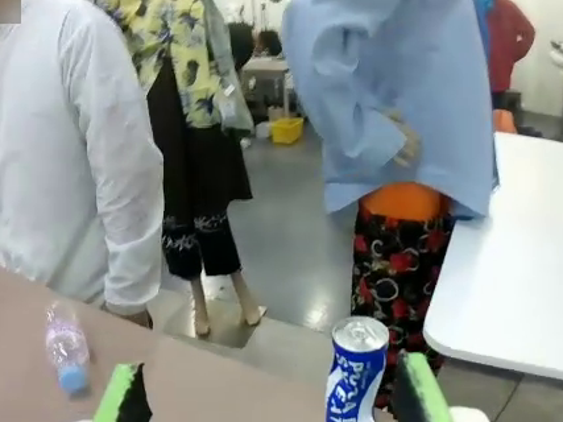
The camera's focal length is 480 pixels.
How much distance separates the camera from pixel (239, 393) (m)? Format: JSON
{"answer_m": 0.517}
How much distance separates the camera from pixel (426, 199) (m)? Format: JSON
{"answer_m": 0.884}
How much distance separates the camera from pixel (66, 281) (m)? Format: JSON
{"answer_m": 0.828}
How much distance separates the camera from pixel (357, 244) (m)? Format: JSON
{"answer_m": 1.008}
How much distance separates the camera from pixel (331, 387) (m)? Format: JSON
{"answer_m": 0.432}
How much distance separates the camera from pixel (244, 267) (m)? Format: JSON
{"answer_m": 2.440}
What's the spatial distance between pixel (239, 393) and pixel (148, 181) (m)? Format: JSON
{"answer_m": 0.402}
